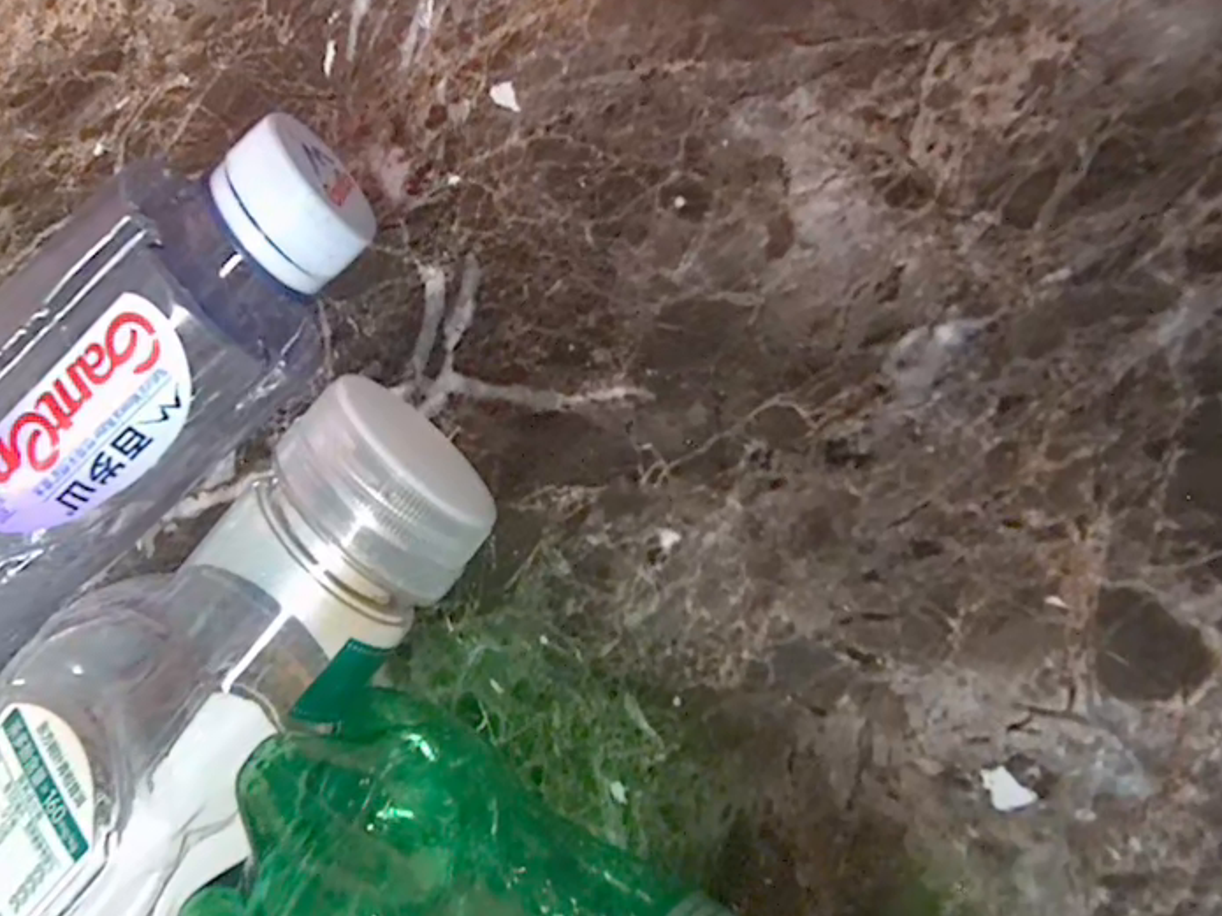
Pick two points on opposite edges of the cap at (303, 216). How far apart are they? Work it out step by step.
Actual span ≈ 3.1 cm
Edge pixels: (233, 146), (350, 263)
Span in pixels = √((350 − 233)² + (263 − 146)²) = 165 px
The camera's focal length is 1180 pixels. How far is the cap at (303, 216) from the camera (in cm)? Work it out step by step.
Distance from the camera = focal length × actual span ÷ span in pixels = 1180 × 3.1 ÷ 165 = 22.2 cm
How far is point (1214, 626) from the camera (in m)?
0.182
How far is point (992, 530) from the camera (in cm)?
19.9
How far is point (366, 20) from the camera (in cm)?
27.8
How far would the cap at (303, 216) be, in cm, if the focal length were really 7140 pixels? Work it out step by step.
Distance from the camera = focal length × actual span ÷ span in pixels = 7140 × 3.1 ÷ 165 = 134.1 cm
